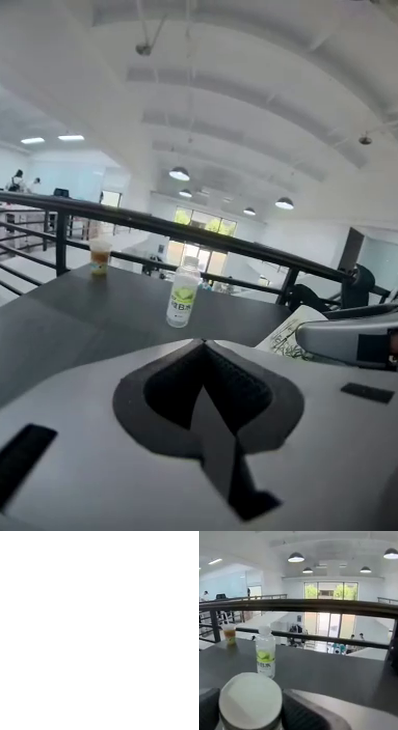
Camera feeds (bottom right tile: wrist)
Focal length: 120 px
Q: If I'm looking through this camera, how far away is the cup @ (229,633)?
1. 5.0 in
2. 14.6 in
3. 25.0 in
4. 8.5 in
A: 3
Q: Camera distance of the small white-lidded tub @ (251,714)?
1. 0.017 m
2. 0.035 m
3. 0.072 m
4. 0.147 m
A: 3
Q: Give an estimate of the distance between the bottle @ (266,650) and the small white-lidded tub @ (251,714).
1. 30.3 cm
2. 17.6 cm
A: 1
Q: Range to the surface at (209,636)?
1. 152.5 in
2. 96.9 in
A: 2
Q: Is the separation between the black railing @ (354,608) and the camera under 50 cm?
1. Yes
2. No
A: 2
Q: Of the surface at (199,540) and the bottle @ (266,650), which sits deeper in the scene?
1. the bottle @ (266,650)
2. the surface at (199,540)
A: 2
